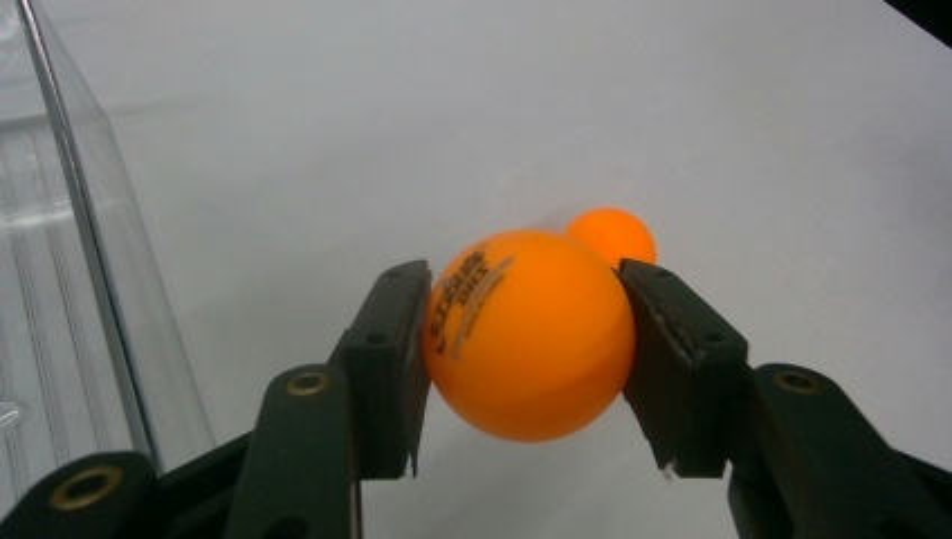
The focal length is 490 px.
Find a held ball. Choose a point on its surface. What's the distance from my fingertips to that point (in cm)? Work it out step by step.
Where the fingertips would meet: at (517, 302), depth ≈ 11.4 cm
Held ball: at (528, 333), depth ≈ 7.6 cm
Forward = object depth - fingertip depth = 7.6 - 11.4 = -3.8 cm
Right of the fingertips ≈ -0.1 cm
Down from the fingertips ≈ 0.2 cm
Total distance = √(forward² + right² + down²) = √((-3.8)² + (-0.1)² + 0.2²) = 3.8 cm
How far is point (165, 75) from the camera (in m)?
0.222
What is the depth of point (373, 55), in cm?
25.8
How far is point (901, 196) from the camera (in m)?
0.293
